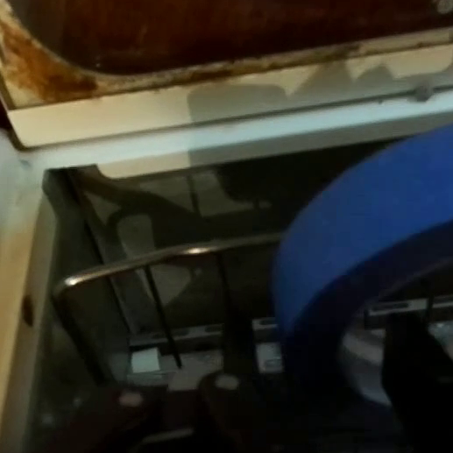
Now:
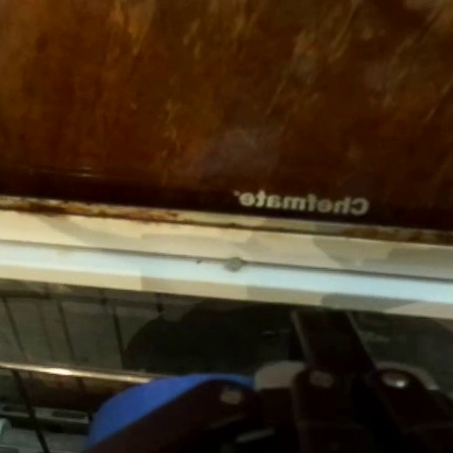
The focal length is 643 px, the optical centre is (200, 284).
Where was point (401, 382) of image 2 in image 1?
on the gripper
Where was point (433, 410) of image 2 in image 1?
on the gripper
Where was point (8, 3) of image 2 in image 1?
out of view
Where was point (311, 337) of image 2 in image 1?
on the gripper
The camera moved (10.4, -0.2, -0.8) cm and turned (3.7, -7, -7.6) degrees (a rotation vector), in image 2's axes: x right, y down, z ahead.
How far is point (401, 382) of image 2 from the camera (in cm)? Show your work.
Match in image 1: it moves with the camera, so can't triangulate
Estimated depth ≈ 12.7 cm
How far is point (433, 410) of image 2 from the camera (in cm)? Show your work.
Match in image 1: it moves with the camera, so can't triangulate
Estimated depth ≈ 11.7 cm
